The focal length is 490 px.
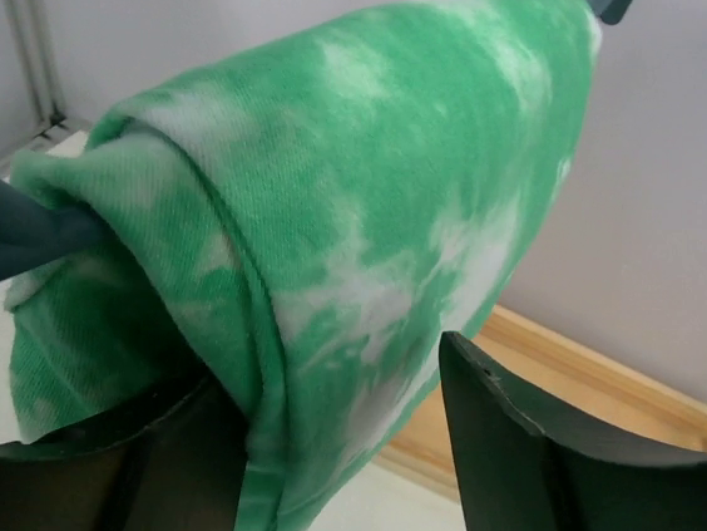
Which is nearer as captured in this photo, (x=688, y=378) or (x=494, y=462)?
(x=494, y=462)

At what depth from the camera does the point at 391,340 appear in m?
0.124

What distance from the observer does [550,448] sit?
0.065 meters

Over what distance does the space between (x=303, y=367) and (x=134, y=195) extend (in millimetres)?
45

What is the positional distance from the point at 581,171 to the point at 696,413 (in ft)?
1.224

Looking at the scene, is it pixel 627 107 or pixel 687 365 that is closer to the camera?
pixel 627 107

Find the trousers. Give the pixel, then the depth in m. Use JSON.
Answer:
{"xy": [374, 182], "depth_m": 0.105}

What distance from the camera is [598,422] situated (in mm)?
81

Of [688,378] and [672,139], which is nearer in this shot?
[672,139]

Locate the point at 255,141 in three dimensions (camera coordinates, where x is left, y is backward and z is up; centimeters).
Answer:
(1.8, -9.1, 2.3)

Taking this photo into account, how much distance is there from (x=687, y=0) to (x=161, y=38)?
0.524m

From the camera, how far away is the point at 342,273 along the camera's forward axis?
10.0 cm

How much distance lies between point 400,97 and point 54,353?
0.091 meters

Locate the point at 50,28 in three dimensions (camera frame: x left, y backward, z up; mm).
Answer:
(382, -624, 299)

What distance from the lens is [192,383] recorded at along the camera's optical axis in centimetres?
9.9

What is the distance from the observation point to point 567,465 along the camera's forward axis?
6.0cm

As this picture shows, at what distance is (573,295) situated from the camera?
59.9 cm

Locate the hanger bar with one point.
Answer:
(16, 226)

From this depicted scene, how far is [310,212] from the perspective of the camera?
0.309ft
